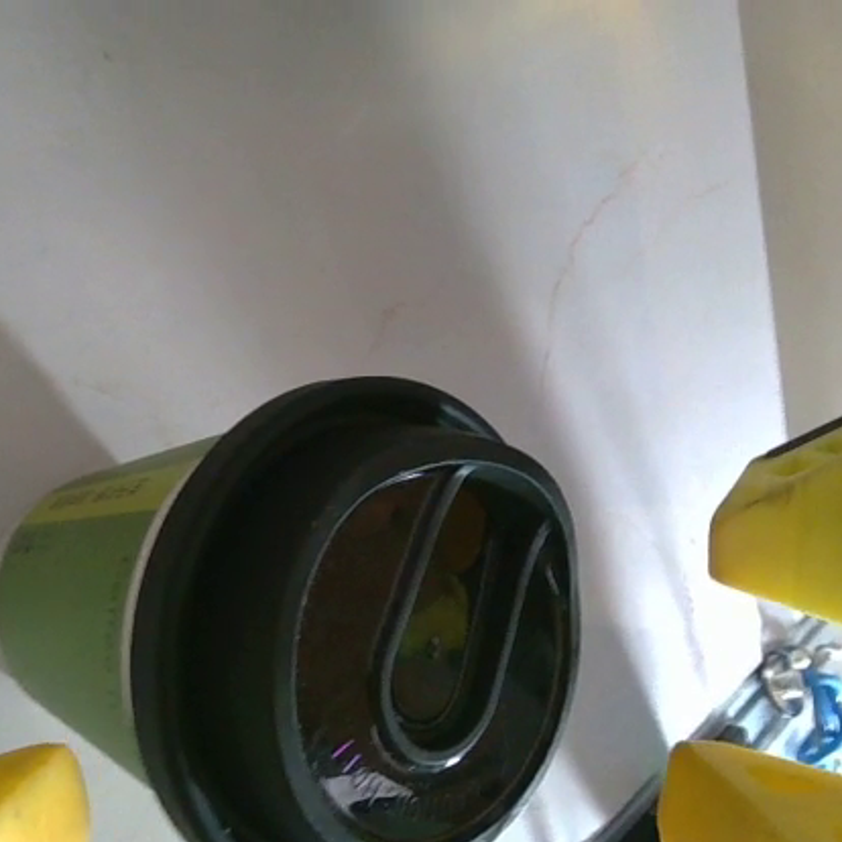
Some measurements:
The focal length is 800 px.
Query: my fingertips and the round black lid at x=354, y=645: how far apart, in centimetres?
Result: ~2.6 cm
